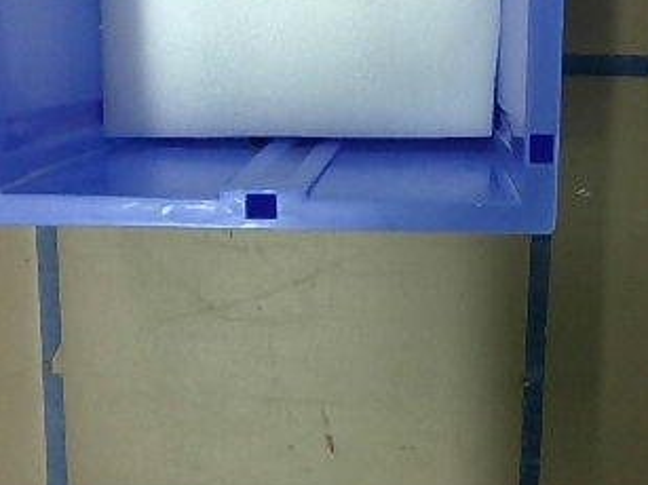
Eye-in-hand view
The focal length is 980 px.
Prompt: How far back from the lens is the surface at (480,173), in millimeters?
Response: The surface at (480,173) sits about 378 mm away.

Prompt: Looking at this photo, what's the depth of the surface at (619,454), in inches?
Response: About 19.0 in.

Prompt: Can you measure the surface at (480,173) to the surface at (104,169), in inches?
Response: Best guess: 5.8 in.

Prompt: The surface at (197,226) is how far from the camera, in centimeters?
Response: 33.5 cm from the camera.

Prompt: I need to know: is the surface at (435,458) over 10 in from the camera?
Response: yes

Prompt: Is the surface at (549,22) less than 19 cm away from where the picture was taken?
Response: no

